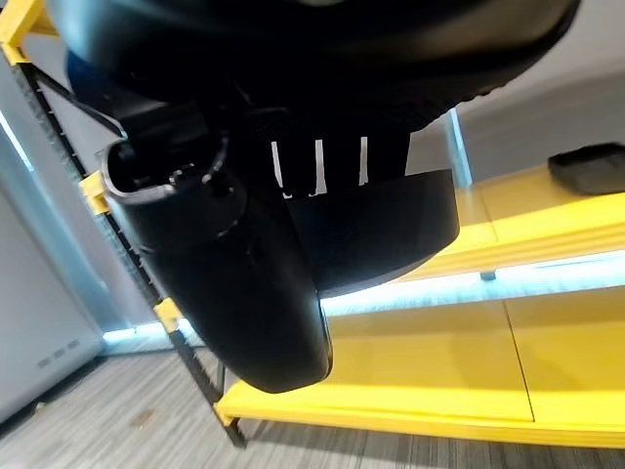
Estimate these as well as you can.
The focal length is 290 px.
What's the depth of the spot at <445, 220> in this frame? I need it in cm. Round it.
Close to 10cm.
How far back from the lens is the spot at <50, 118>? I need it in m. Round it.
0.64m, roughly.
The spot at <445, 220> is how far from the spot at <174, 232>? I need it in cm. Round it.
8cm
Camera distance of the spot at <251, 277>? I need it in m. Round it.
About 0.06m.
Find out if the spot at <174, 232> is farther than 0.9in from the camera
yes
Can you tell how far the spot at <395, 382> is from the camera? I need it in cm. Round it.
Roughly 65cm.
